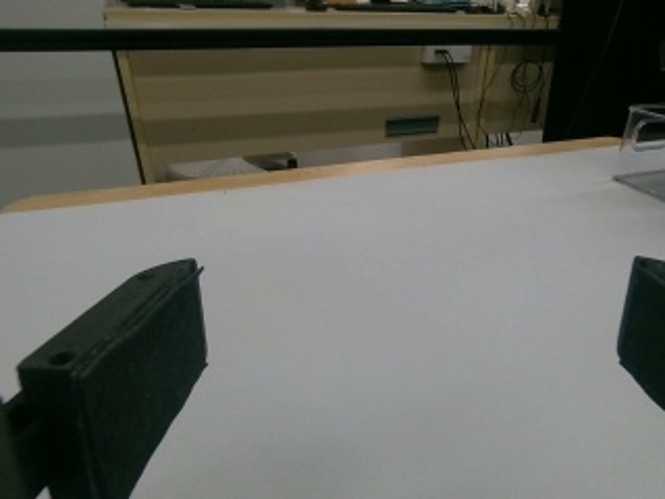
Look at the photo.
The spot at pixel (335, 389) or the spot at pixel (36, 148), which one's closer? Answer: spot at pixel (335, 389)
